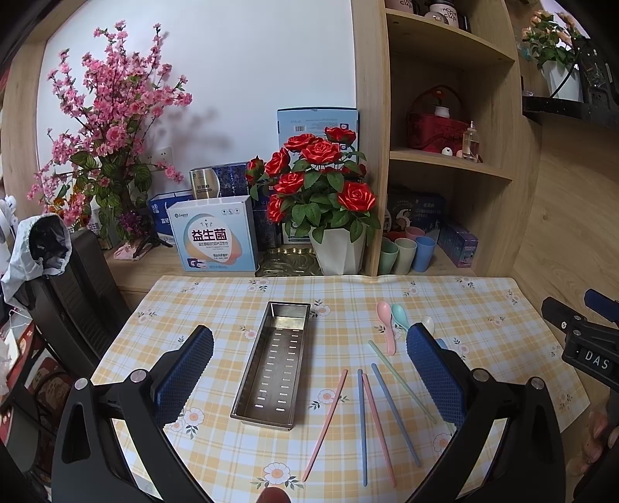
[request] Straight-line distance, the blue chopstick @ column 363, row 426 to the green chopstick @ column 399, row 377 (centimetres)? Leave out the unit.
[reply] 11.9
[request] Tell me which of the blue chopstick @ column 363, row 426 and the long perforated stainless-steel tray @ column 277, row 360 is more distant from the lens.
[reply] long perforated stainless-steel tray
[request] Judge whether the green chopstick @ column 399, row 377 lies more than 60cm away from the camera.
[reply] Nope
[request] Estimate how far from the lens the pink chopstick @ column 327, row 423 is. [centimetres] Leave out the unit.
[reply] 31.6
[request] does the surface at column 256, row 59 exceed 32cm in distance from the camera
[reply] Yep
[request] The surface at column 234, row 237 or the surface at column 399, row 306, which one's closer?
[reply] surface at column 399, row 306
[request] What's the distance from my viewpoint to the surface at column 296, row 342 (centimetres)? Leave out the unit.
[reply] 47.7
